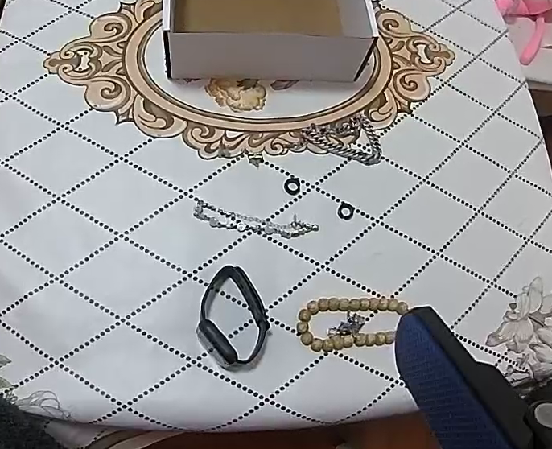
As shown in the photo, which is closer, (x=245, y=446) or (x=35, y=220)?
(x=35, y=220)

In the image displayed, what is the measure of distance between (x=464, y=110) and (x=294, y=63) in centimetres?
18.4

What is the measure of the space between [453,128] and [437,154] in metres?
0.037

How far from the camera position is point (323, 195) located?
16.42 inches

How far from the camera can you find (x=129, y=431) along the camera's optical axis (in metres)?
0.361

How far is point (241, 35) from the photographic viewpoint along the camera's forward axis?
37.4cm

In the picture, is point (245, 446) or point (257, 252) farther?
point (245, 446)

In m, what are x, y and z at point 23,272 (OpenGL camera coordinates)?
(-0.199, -0.043, -0.357)

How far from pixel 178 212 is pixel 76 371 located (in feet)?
0.496

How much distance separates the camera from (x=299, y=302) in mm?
389

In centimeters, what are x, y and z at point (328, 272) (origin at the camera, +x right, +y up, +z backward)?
(4.3, -3.9, -39.9)

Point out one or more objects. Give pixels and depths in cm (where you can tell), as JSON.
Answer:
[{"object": "black wristband", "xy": [232, 328], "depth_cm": 37.5}, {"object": "thin silver bracelet", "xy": [255, 221]}, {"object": "open empty cardboard box", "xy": [267, 10], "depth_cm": 45.9}, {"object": "table", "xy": [106, 119], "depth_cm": 40.5}, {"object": "wooden bead bracelet", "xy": [352, 324]}]

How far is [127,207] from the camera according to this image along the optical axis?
387 millimetres

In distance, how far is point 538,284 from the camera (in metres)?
0.426

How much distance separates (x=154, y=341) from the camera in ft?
1.191

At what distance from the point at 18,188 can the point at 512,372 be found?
463 millimetres

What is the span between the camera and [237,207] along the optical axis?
0.402 m
